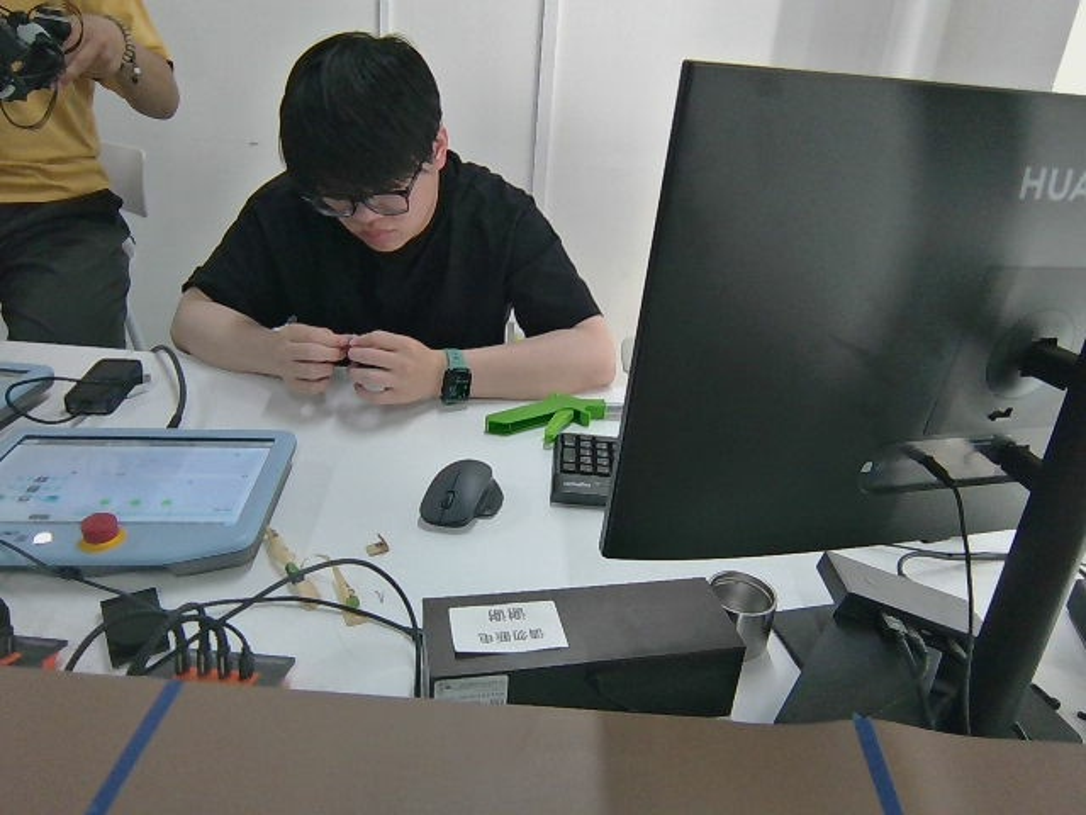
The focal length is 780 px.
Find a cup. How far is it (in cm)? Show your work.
Location: (749, 601)
Edges: (734, 571), (766, 642)
Apparent size = sqrt((766 - 734)**2 + (642 - 571)**2) = 78 px
True size ~ 6.4 cm
Distance = focal length * true size / apparent size = 780 * 6.4 / 78 = 64.0 cm
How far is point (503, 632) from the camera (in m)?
0.56
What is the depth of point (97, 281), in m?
1.35
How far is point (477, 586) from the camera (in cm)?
70.7
